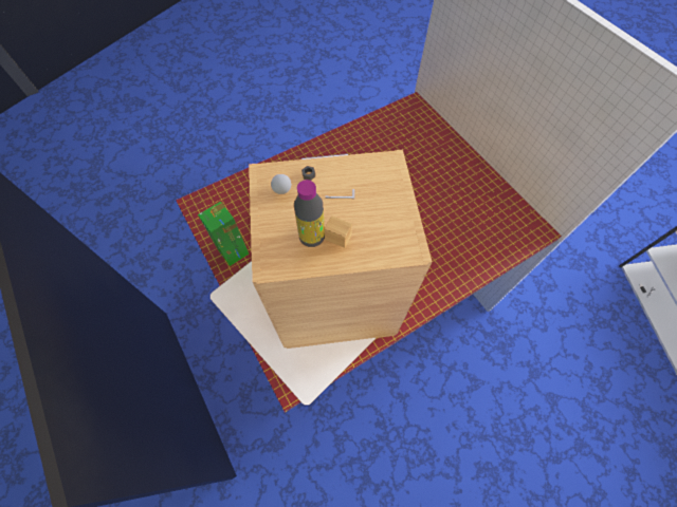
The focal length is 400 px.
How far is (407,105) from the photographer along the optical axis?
1.566m

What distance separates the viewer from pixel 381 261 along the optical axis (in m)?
0.722

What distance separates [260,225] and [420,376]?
1316 millimetres

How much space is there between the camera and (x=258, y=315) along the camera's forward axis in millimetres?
1164

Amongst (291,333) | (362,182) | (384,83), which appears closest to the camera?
(362,182)

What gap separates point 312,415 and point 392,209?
125.3 centimetres

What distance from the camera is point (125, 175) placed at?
2.317 metres

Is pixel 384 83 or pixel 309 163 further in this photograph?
pixel 384 83

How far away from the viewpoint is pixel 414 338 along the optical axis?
1.878 meters

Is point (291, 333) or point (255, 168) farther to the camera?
point (291, 333)

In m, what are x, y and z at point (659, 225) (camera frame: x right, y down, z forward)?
(1.764, -0.154, 2.173)

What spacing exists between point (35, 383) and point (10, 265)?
27.0 cm

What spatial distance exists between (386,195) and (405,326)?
0.499 m

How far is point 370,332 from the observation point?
1.075 metres

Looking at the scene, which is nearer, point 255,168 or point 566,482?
point 255,168

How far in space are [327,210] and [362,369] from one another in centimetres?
121.4

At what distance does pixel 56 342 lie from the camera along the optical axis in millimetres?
813

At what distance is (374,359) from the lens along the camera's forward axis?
183.2 cm

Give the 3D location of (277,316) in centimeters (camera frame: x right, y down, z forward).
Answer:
(-13.3, 13.8, 86.7)

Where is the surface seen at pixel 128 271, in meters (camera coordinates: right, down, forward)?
(-1.079, 0.095, 2.032)

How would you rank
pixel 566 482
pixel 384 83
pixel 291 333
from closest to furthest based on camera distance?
pixel 291 333
pixel 566 482
pixel 384 83

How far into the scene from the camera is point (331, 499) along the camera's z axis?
157.8 centimetres

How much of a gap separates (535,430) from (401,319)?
1139 mm
